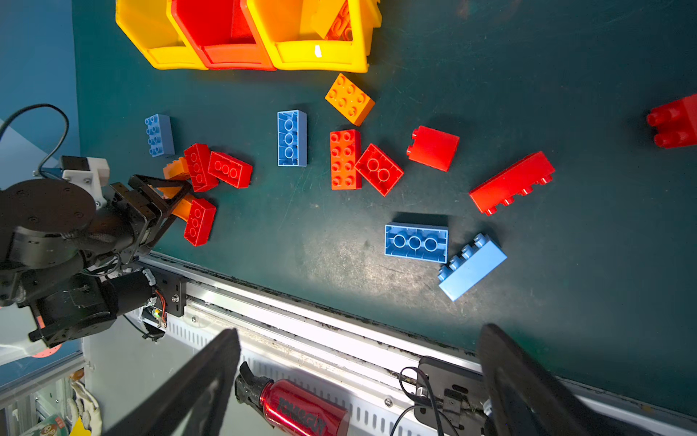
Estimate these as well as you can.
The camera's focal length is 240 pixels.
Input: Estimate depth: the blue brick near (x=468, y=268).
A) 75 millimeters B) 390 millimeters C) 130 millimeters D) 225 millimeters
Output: D) 225 millimeters
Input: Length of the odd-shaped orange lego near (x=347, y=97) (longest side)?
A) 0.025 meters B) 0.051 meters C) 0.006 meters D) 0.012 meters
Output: B) 0.051 meters
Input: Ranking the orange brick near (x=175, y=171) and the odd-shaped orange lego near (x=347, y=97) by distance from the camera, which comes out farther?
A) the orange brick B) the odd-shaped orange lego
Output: A) the orange brick
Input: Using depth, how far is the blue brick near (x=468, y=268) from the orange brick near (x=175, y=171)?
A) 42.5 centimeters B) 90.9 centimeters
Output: A) 42.5 centimeters
